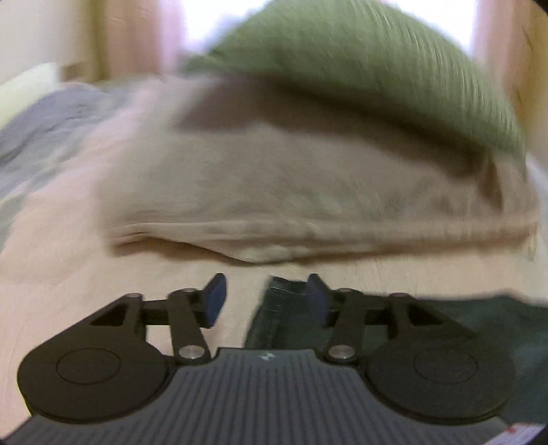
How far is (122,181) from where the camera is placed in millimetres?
256

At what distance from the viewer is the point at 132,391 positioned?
4.4cm

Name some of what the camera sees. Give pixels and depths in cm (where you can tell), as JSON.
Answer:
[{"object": "pink sheet", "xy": [69, 274], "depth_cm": 25.2}, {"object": "beige pillow", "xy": [308, 192], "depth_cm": 25.6}, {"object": "green cushion", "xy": [360, 75], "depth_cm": 21.6}, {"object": "leg hem", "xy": [281, 301]}]

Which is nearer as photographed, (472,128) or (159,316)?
(159,316)

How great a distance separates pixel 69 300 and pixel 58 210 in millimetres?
177

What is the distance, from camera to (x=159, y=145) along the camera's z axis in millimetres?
261

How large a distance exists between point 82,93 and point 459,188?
1005 mm

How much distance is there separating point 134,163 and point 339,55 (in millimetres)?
247

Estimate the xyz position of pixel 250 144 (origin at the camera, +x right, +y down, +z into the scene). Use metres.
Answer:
(-0.022, -0.083, 0.256)

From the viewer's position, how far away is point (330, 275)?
28.8 centimetres

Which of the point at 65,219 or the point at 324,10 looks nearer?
the point at 324,10

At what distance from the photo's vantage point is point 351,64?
0.21m

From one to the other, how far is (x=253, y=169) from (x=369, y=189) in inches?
4.81

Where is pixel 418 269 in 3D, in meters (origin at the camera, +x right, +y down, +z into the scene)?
(0.186, 0.056, 0.286)

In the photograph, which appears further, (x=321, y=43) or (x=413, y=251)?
(x=413, y=251)

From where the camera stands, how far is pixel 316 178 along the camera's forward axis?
254 millimetres

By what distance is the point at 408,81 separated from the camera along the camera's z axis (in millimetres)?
212

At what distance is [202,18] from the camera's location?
0.86 metres
